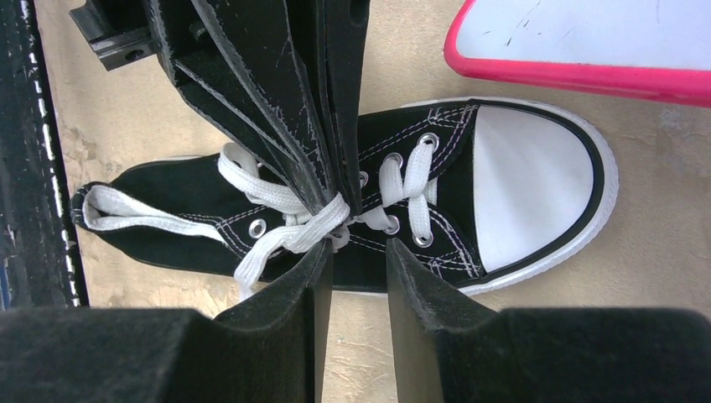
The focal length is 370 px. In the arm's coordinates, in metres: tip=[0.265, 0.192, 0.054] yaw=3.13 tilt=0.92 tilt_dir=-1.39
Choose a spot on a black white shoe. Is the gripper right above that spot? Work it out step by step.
Black white shoe: pixel (490, 170)
Spot straight below the gripper: (370, 240)
Gap right in the picture ~ 0.052 m
Gap up in the picture ~ 0.030 m
Picture right, in the arm's axes = (cos(yaw), sin(yaw)) = (cos(3.13), sin(3.13)) = (-1.000, 0.012)
Picture up, in the arm's axes = (-sin(yaw), cos(yaw)) = (-0.012, -1.000)
Move = gap right * picture right + gap up * picture up = 0.052 * (-1.000, 0.012) + 0.030 * (-0.012, -1.000) = (-0.052, -0.029) m
Goal = tip + move = (0.265, 0.192) + (-0.052, -0.029) = (0.213, 0.163) m
Distance to move = sqrt((-0.052)**2 + (-0.029)**2) = 0.060 m
Lined up (within 0.02 m)? 0.060 >= 0.02, so no
